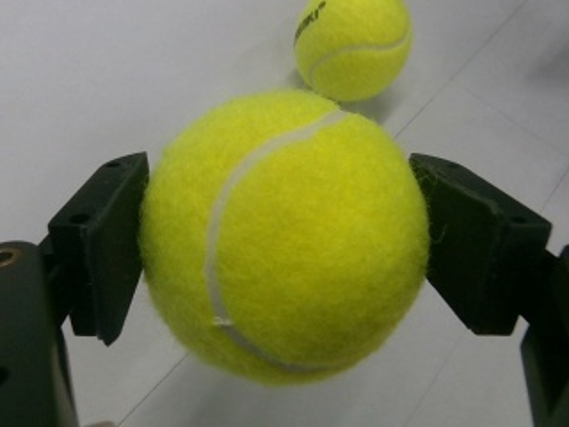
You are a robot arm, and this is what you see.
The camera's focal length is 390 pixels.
Operator: Please report the distance between the lens and the yellow tennis ball at pixel 285,235. Use a full sentence.
Robot: The depth of the yellow tennis ball at pixel 285,235 is 7.5 centimetres.
Operator: In this photo, does pixel 493,267 lie less than 6 centimetres from the point the shot was taken from?
Robot: No.
Operator: If I'm looking through this camera, how far away is pixel 303,162? Use a full sentence.
Robot: In camera coordinates, pixel 303,162 has a depth of 7.9 centimetres.
